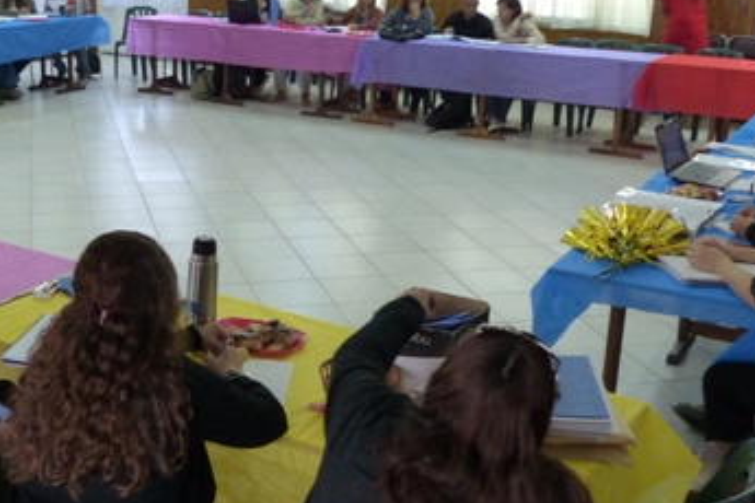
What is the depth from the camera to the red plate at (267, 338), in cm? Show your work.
Edge pixels: (222, 328), (305, 333)
Actual size parallel to the image plane ≈ 19.5 cm
Apparent size = √((305 - 222)² + (333 - 328)²) = 83 px
Focal length ≈ 1030 px
Depth = focal length × actual size / apparent size = 1030 × 19.5 / 83 = 242.0 cm
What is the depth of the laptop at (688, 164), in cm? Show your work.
Edge pixels: (656, 126), (725, 187)
Actual size parallel to the image plane ≈ 38.5 cm
Apparent size = √((725 - 656)² + (187 - 126)²) = 92 px
Depth = focal length × actual size / apparent size = 1030 × 38.5 / 92 = 431.0 cm
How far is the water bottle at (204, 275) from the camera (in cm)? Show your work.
Edge pixels: (204, 235), (200, 326)
Actual size parallel to the image plane ≈ 21.4 cm
Apparent size = √((204 - 200)² + (326 - 235)²) = 91 px
Depth = focal length × actual size / apparent size = 1030 × 21.4 / 91 = 242.2 cm
